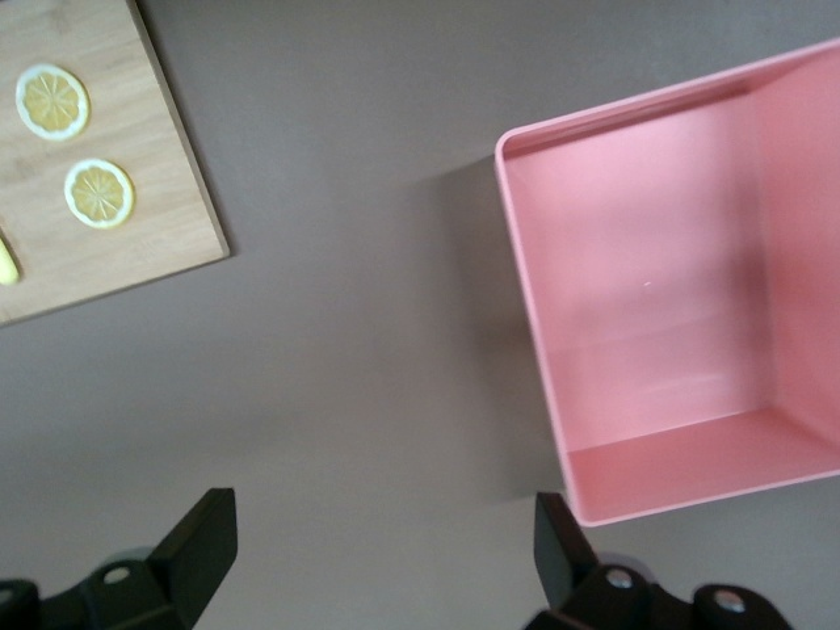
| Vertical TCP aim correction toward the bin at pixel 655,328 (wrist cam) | Up |
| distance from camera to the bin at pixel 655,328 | 476 millimeters |
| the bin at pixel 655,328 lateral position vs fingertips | 232 millimeters to the right |
